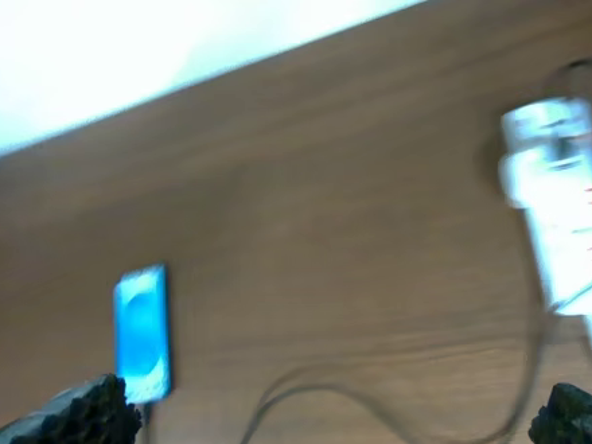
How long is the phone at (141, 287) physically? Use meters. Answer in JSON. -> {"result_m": 0.164}
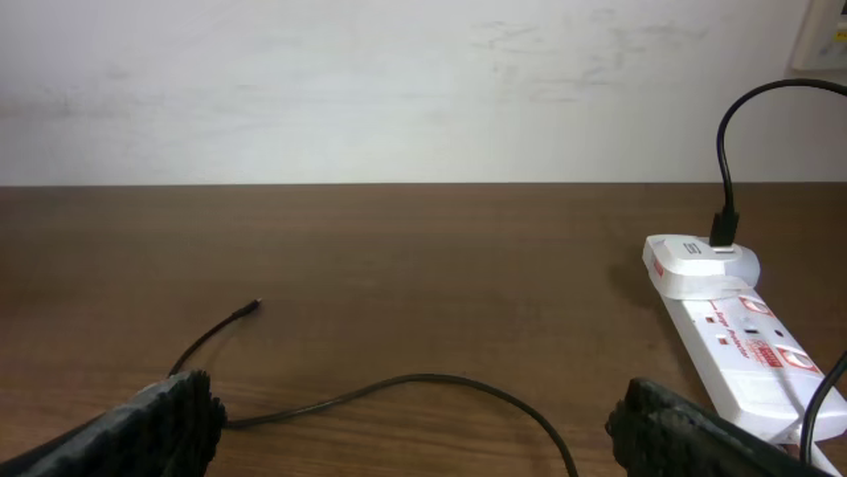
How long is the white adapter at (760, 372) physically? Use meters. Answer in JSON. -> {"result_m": 0.155}
